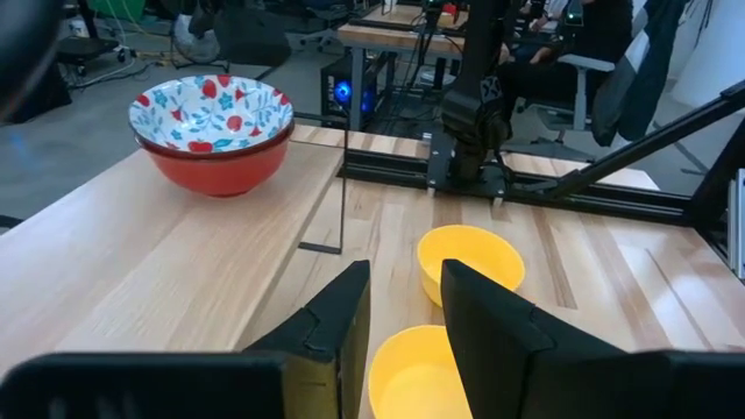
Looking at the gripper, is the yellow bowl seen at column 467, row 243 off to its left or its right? Right.
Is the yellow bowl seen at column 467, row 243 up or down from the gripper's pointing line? Down.
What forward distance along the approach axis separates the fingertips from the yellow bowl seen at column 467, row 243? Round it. 0.34 meters.
